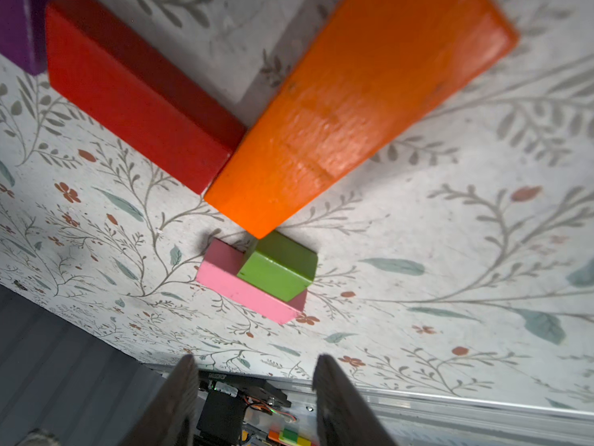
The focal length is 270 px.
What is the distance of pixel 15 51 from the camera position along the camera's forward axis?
0.233ft

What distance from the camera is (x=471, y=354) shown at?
169 millimetres

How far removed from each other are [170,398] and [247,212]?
2.34 inches

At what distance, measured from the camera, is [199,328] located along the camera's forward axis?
0.885 feet

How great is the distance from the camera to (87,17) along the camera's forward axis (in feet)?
0.216

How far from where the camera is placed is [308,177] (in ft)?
0.275

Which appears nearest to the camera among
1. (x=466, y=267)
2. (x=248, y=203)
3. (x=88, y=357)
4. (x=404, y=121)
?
(x=404, y=121)

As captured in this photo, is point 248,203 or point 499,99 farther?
point 248,203

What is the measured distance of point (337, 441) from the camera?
0.080 meters

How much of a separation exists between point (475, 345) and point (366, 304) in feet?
0.196

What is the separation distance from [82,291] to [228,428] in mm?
260

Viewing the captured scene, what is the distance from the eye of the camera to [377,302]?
153 millimetres

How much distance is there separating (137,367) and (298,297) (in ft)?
2.091

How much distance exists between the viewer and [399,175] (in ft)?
0.310

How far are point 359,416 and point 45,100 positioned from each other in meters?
0.157

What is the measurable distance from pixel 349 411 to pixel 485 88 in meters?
0.081

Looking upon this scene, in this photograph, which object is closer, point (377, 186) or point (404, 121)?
point (404, 121)

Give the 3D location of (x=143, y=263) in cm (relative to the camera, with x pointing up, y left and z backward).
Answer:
(-2.9, 11.8, -19.3)

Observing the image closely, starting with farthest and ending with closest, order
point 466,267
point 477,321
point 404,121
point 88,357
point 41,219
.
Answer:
1. point 88,357
2. point 41,219
3. point 477,321
4. point 466,267
5. point 404,121

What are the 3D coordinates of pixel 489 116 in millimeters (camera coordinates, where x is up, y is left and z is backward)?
(26, -49, -77)

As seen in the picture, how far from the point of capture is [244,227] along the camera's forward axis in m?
0.109

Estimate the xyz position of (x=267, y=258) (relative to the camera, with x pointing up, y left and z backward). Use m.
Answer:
(-0.015, 0.014, -0.121)

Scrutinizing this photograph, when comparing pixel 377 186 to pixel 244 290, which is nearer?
pixel 377 186
